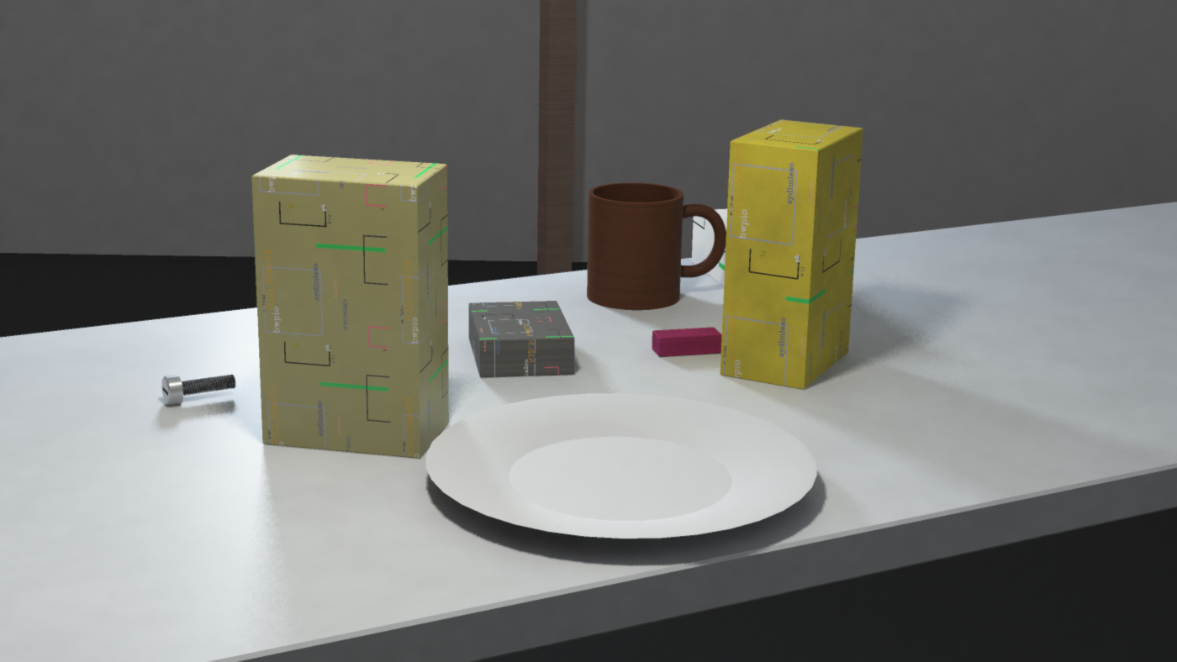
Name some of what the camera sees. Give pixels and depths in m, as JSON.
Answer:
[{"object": "mug", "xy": [642, 244], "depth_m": 1.312}]

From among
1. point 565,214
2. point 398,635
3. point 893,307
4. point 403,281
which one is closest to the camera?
point 398,635

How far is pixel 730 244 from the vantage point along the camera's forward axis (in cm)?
115.1

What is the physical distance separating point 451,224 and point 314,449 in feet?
10.477

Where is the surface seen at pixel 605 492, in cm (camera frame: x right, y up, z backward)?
(1.0, -9.1, -96.7)

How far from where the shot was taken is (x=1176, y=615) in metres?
2.438

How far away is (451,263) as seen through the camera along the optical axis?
420.2 centimetres

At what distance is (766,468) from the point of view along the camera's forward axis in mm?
989

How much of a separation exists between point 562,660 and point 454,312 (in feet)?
3.499

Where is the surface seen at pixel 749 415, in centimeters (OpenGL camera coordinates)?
(10.0, -5.2, -106.0)

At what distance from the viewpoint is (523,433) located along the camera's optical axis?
104.0cm

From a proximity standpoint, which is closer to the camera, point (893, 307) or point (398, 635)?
point (398, 635)

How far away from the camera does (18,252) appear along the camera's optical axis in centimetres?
421.9

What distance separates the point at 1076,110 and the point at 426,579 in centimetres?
356.2

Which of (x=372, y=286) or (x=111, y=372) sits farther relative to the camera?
(x=111, y=372)

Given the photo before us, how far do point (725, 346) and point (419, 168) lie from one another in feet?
0.890

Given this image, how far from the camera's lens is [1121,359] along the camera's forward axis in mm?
1230

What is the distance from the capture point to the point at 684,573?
887mm
